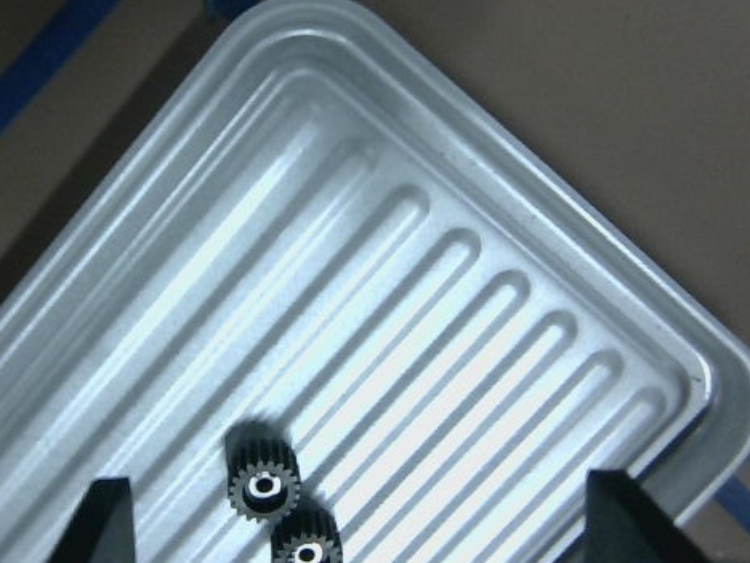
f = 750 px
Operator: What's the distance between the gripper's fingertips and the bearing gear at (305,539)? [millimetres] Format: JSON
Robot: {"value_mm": 74}
